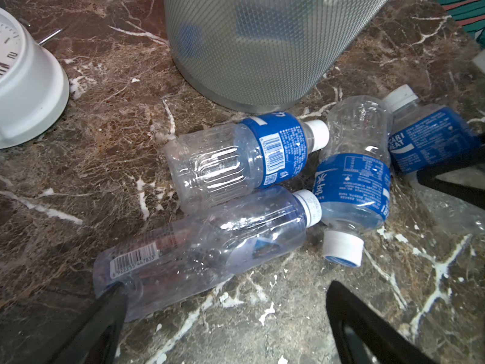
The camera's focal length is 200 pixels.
Operator: Viewing this photo the right way up, on which side of the barcode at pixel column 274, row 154 does the blue-labelled bottle at pixel column 353, row 175 appear: right or left?
Robot: right
Operator: From the camera's view, would pushing the white clock on its right side make it slide toward the barcode?
Robot: no
Operator: Which way would you flick the white clock, left or right from the camera's view, to widen its gap to the blue-labelled bottle at pixel column 353, row 175?
Robot: left
Operator: Turn the image upside down: which of the white clock or the barcode would now appear higher?
Robot: the barcode
Operator: If the photo were rotated 90 degrees clockwise, which would be further right: the blue-labelled bottle at pixel column 353, row 175 or the white clock?
Robot: the white clock
